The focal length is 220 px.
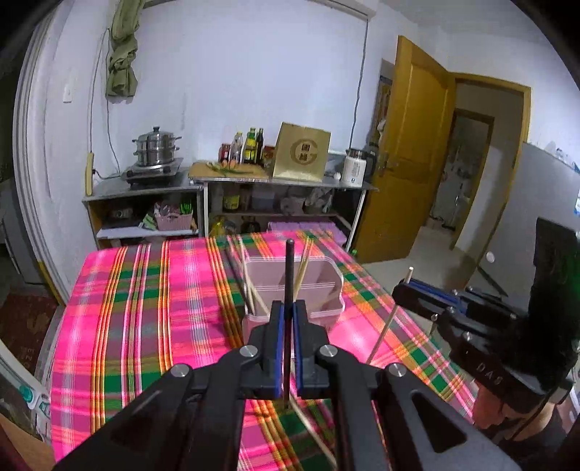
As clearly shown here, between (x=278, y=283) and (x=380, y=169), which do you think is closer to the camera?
(x=278, y=283)

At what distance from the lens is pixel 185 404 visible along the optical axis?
52mm

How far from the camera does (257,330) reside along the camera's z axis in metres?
0.094

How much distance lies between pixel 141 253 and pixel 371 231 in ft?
5.212

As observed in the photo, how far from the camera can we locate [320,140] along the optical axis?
1120 mm

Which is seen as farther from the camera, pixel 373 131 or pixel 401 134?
pixel 373 131

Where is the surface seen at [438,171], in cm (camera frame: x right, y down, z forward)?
(141.2, -72.0, 164.2)

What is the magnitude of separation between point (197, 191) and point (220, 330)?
893mm

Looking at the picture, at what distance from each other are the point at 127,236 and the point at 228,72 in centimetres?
123.2

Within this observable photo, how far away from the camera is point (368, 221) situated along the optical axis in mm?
1614

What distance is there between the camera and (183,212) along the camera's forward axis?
1132 millimetres

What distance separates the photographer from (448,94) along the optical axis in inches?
46.24

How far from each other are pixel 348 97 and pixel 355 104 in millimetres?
89

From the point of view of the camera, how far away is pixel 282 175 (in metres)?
1.218

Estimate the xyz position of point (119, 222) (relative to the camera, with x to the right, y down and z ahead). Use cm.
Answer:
(-101.8, -16.0, 106.9)

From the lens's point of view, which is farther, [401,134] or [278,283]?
[401,134]

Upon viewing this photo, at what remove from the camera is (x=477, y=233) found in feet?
7.033
